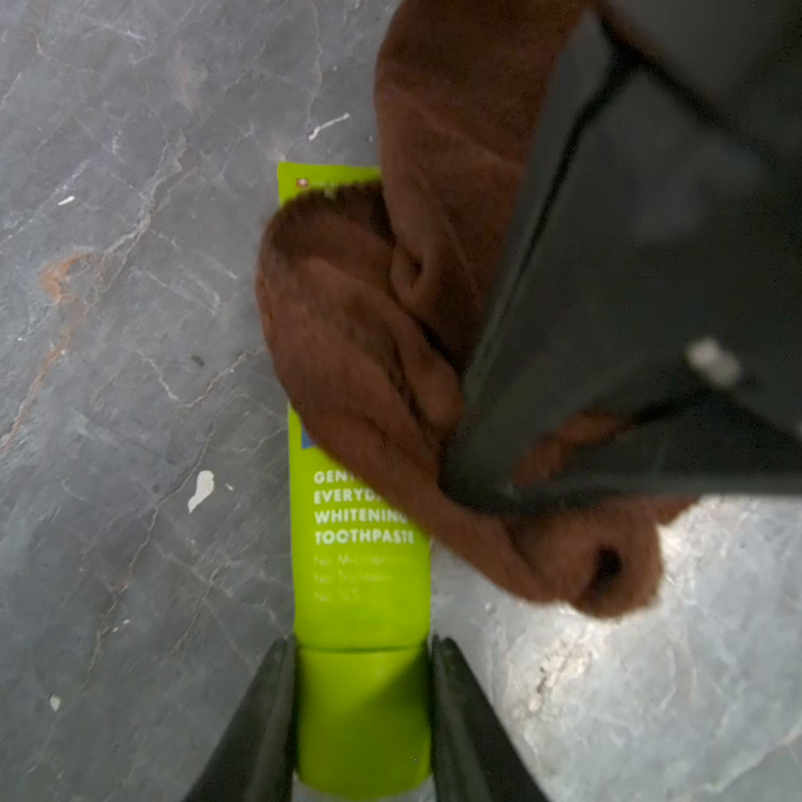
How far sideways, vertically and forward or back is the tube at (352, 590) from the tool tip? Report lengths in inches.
0.1 inches to the left, 0.7 inches up and 0.0 inches forward to reach the tube at (352, 590).

